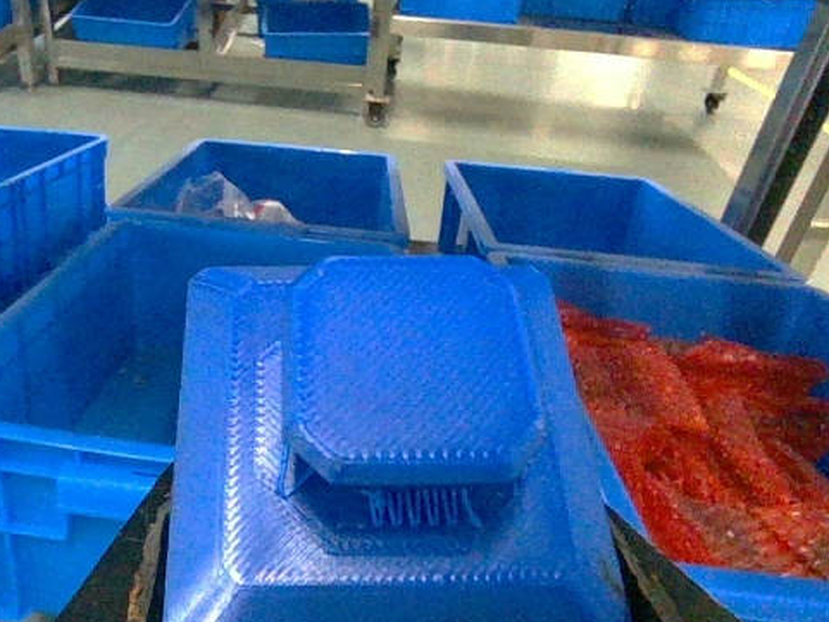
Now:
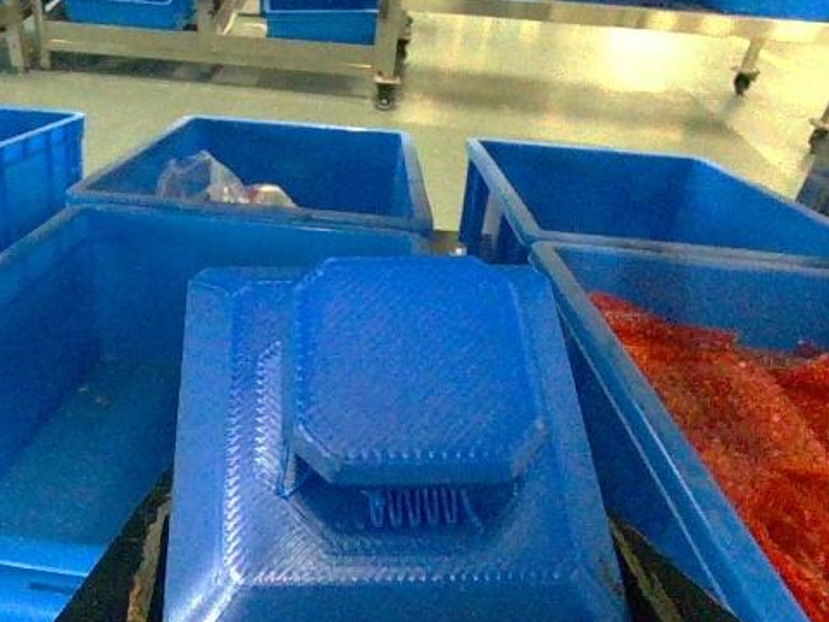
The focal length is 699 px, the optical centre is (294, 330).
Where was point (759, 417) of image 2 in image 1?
[655, 388]
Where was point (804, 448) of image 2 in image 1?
[684, 410]
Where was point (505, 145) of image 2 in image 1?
[476, 167]
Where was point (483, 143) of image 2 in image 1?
[458, 165]
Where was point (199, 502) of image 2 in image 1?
on the gripper
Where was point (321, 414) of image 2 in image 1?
moved
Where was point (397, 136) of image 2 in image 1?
[383, 159]
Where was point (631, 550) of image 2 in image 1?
on the gripper
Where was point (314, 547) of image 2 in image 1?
moved
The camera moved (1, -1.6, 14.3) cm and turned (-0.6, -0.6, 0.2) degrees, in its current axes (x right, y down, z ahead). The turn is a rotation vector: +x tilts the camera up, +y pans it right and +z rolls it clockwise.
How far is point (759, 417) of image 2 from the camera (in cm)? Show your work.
In image 1: (655, 388)
Lens distortion: small
With the camera's turn undone = (655, 388) rotated by (0.6, 0.6, -0.2) degrees = (664, 380)
Shift in x = 664 − 759 = -95 px
Pixels from centre = 664 − 294 = 370 px
Depth = (focal length × move right − pixels from centre × move ahead) / shift = (699 × 1 − 370 × 14.3) / (-95) = (699 − 5291) / (-95) = -4592 / (-95) = 48.3 cm
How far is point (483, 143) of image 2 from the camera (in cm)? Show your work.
In image 1: (458, 165)
Lens distortion: small
With the camera's turn undone = (458, 165) rotated by (0.6, 0.6, -0.2) degrees = (466, 156)
Shift in x = 466 − 483 = -17 px
Pixels from centre = 466 − 294 = 172 px
Depth = (focal length × move right − pixels from centre × move ahead) / shift = (699 × 1 − 172 × 14.3) / (-17) = (699 − 2459.6) / (-17) = -1760.6 / (-17) = 103.6 cm
